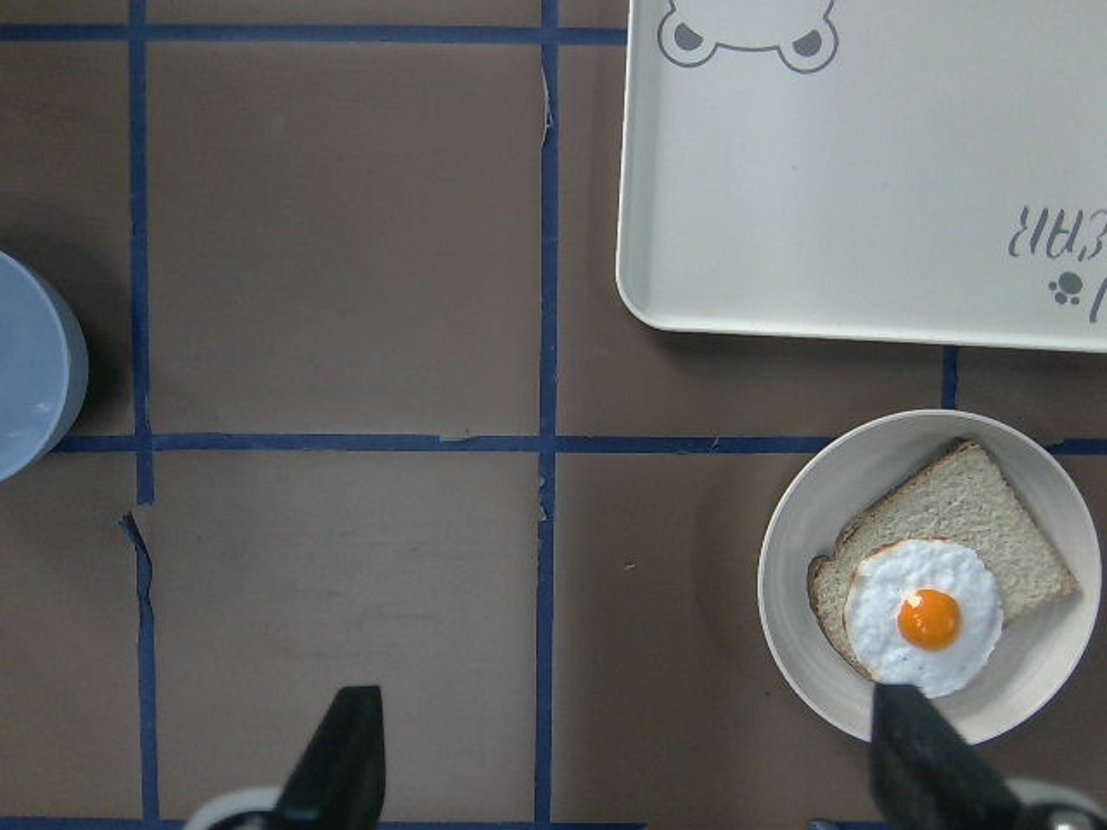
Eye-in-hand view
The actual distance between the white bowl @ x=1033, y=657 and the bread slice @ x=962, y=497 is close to 108 mm.
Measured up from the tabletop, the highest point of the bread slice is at 23 mm.
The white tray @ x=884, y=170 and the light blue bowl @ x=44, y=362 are 497 mm apart.
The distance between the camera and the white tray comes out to 468 mm.
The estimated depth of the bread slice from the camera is 461 mm.
